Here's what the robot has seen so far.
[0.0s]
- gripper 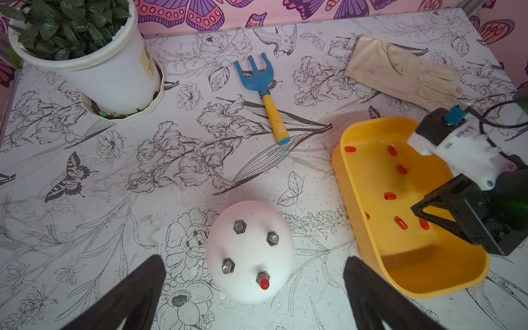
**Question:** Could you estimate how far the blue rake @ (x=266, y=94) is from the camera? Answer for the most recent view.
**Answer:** 0.386 meters

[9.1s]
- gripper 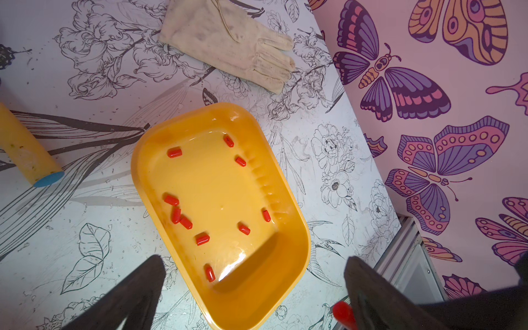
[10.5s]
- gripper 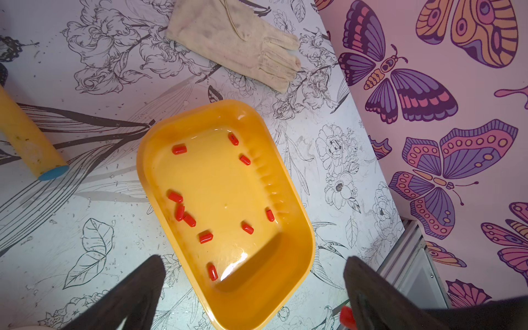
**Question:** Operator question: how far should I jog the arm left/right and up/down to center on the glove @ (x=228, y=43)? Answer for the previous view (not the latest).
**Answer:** Left by 0.047 meters, up by 0.116 meters

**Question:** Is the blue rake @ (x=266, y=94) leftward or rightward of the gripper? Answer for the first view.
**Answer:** Right

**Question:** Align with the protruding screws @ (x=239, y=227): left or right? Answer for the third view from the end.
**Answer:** Left

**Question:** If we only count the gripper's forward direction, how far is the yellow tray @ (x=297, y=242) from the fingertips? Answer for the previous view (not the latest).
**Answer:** 0.142 meters

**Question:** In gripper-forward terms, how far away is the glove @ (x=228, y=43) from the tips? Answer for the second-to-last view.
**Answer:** 0.329 meters

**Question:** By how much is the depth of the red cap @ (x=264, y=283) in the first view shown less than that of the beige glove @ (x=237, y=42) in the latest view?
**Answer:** 0.158 meters

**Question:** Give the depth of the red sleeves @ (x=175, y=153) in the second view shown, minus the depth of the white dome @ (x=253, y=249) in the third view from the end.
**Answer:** 0.058 meters

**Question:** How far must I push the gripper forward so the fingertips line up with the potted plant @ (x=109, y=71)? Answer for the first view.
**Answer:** 0.242 meters

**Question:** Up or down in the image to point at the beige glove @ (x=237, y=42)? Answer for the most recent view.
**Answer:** Up

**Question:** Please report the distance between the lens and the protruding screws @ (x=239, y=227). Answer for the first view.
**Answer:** 0.211 meters

